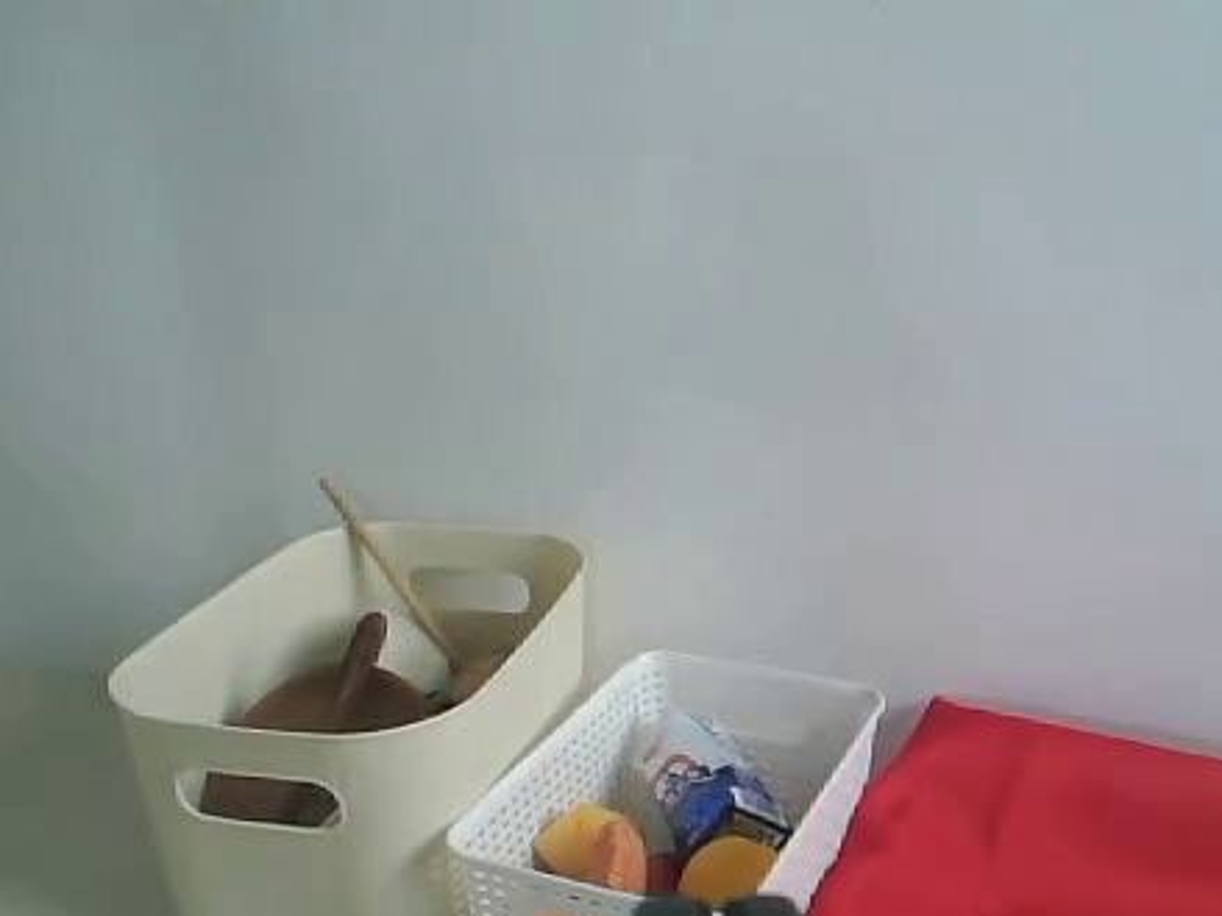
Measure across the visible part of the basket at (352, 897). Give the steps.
True size ≈ 16.8 cm
Opposite edges: (127, 728), (507, 764)
Apparent size = √((507 − 127)² + (764 − 728)²) = 382 px
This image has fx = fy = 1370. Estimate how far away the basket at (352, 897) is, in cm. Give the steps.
Distance = focal length × true size ÷ apparent size = 1370 × 16.8 ÷ 382 = 60.3 cm
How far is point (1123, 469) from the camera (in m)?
0.671
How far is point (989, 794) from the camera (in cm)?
71.6
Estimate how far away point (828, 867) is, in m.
0.669
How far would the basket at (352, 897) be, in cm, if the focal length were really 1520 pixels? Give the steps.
Distance = focal length × true size ÷ apparent size = 1520 × 16.8 ÷ 382 = 66.8 cm
